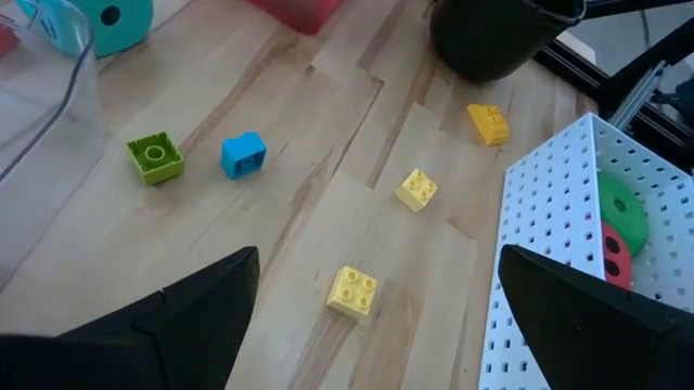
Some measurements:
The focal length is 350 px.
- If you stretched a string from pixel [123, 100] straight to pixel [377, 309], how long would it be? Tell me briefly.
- Going straight from pixel [123, 100] to pixel [377, 309] covers 28.9 cm.
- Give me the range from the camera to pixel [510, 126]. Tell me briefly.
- Pixel [510, 126] has a depth from the camera of 50.3 cm.
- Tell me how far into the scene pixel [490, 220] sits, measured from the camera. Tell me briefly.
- From where the picture was taken, pixel [490, 220] is about 40.6 cm away.
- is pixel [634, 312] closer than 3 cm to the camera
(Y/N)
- N
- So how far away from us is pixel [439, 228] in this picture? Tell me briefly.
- Pixel [439, 228] sits 37.4 cm from the camera.
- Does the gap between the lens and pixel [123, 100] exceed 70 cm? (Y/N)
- N
